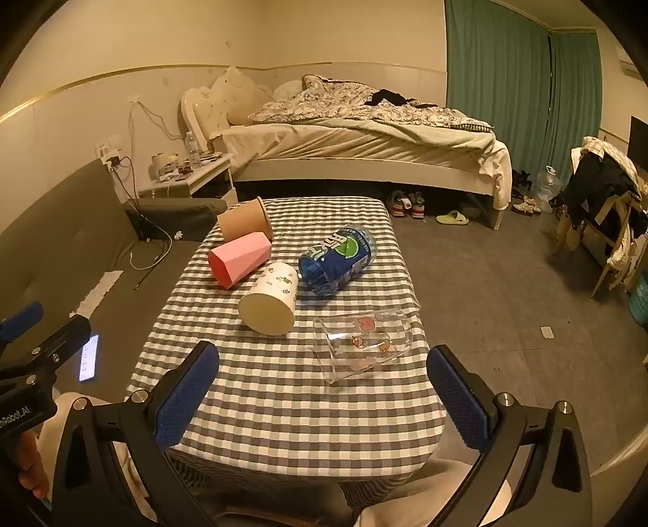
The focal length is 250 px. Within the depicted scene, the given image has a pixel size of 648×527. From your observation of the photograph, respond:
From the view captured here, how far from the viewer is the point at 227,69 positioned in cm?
151.2

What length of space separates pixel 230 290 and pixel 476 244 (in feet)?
4.757

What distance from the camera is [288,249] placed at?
1.491 ft

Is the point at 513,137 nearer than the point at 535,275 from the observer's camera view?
No

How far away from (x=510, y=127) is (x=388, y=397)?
3516 millimetres

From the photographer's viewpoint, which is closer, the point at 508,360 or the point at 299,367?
the point at 299,367

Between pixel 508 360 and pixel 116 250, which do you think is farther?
pixel 116 250

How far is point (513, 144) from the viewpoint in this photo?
2184 mm

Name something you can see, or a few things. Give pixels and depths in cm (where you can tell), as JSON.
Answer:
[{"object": "checkered table", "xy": [284, 414], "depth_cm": 23.2}, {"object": "brown paper cup", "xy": [243, 221], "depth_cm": 41.5}, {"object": "clear glass cup", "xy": [363, 342]}, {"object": "white printed cup", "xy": [269, 298], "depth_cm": 27.7}, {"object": "pink faceted cup", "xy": [239, 259], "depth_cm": 36.2}, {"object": "blue printed cup", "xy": [338, 259], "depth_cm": 33.6}]

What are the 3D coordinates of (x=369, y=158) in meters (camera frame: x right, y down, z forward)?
(0.265, -0.663, 1.334)

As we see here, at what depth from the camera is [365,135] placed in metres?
1.255

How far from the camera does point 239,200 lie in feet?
5.610

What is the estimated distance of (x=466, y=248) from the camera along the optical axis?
4.238ft

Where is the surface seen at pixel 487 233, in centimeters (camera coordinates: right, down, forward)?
(110.5, -26.2, 141.1)

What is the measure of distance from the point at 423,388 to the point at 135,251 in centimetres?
111.8

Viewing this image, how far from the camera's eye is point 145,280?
2.328 ft

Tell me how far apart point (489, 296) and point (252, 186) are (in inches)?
64.70

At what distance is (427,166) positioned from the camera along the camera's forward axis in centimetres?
127.9
